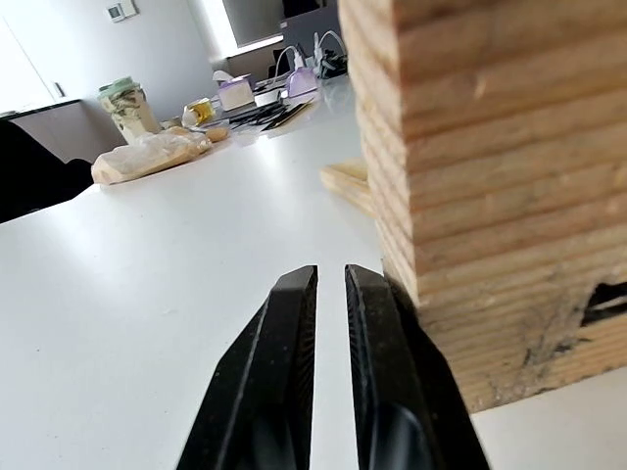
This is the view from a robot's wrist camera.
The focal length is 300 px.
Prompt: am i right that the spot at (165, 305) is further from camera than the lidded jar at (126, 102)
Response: nope

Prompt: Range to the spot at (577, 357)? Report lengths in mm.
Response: approximately 92 mm

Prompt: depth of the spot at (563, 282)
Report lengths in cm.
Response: approximately 7.1 cm

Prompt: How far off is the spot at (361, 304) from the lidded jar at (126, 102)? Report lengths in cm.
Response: approximately 71.3 cm

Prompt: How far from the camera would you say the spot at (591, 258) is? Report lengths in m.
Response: approximately 0.067 m

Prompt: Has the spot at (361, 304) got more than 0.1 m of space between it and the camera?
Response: nope

